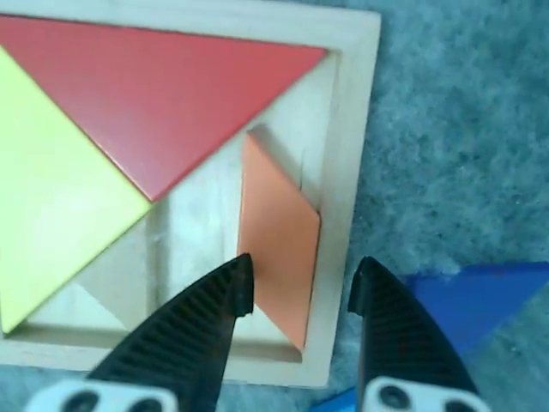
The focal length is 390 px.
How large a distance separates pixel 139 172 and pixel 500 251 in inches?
4.82

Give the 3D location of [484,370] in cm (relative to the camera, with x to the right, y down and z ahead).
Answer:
(7.9, 6.3, 14.5)

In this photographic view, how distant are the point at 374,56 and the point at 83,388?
110mm

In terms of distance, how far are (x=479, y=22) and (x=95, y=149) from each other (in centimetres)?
12.2

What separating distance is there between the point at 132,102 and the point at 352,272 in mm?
91

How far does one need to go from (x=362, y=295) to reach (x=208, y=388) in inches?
1.90

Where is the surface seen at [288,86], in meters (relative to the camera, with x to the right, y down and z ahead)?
(0.006, -0.035, 0.117)

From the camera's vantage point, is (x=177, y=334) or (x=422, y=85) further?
(x=422, y=85)

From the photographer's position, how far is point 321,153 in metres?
0.125

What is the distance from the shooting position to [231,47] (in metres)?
0.114

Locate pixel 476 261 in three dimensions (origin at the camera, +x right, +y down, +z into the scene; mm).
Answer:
(71, 20, 134)

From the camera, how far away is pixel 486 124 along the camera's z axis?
0.123 meters

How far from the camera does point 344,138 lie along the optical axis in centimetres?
12.0

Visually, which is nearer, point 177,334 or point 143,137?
point 177,334

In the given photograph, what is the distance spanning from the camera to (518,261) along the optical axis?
0.439ft

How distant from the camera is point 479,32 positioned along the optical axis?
4.58 inches

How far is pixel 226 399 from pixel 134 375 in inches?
3.30

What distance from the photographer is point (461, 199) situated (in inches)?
5.07

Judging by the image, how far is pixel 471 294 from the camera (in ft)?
0.434

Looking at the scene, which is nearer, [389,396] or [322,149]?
[389,396]

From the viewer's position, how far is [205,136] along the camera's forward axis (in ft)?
0.393
